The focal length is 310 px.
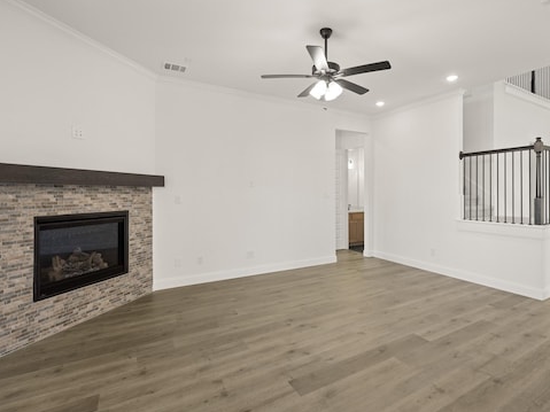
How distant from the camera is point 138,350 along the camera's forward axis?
2934mm

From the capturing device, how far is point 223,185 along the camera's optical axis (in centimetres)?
506

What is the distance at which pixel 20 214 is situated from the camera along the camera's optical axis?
3.02 metres

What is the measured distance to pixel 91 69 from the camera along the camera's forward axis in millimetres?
3612

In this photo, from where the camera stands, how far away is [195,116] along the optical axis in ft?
15.8

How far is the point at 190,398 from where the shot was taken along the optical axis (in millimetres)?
2213

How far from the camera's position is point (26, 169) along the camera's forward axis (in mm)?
2875

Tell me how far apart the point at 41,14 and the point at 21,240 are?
207 centimetres

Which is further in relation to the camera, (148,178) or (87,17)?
(148,178)

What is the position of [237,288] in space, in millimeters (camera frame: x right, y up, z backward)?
(-505, -1168, -4603)

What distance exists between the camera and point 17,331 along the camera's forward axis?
304 cm

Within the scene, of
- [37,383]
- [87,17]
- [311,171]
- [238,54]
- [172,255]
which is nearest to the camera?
[37,383]

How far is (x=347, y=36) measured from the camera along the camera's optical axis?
3.10 m

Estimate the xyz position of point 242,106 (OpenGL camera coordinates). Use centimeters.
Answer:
(-50, 165, -513)

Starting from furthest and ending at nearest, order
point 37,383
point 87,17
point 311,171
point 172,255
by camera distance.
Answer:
1. point 311,171
2. point 172,255
3. point 87,17
4. point 37,383

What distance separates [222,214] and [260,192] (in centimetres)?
74

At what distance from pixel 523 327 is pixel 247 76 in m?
4.47

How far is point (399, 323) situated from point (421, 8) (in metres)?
3.04

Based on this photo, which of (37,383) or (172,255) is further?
(172,255)

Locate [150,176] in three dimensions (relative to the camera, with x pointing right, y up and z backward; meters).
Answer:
(-1.60, 0.41, -4.31)

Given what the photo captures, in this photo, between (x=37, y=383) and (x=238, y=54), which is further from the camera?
(x=238, y=54)

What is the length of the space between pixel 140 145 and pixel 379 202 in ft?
14.8

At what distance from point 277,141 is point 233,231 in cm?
171
